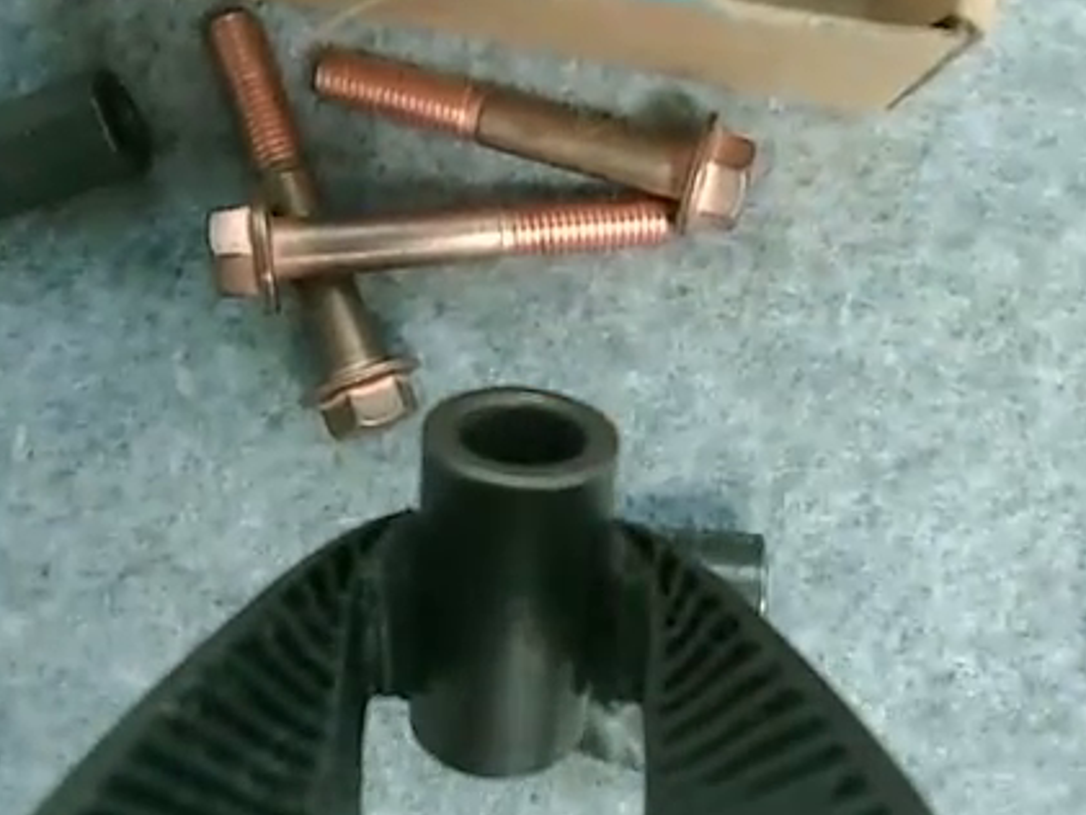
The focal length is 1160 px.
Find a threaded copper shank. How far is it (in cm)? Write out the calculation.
Location: (434, 101)
Edges: (315, 69), (479, 113)
Apparent size = sqrt((479 - 315)**2 + (113 - 69)**2) = 170 px
Real size ~ 3.0 cm
Depth = focal length * real size / apparent size = 1160 * 3.0 / 170 = 20.5 cm
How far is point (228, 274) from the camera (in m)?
0.184
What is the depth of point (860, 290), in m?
0.202
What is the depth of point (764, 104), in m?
0.203
